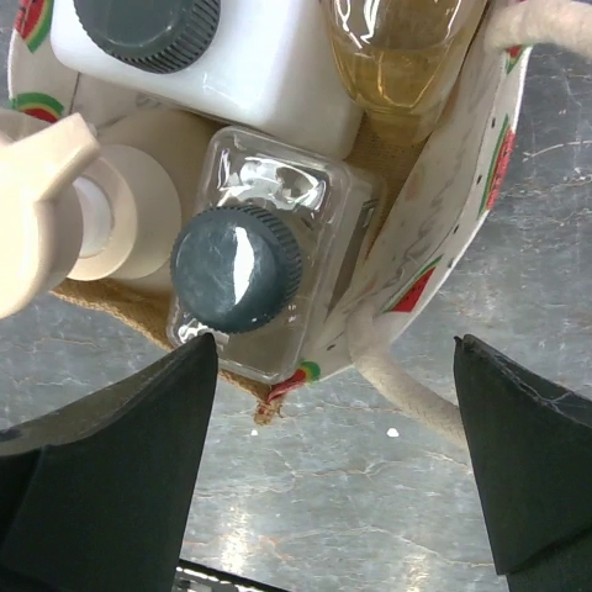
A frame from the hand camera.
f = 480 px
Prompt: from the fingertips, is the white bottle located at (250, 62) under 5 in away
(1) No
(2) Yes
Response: 2

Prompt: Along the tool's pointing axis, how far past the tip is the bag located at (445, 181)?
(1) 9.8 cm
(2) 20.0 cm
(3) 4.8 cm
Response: 1

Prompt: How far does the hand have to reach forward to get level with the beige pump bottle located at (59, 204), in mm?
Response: 6 mm.

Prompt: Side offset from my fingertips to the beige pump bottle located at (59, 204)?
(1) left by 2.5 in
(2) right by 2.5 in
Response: 1

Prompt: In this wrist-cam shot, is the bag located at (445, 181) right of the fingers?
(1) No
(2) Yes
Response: 2

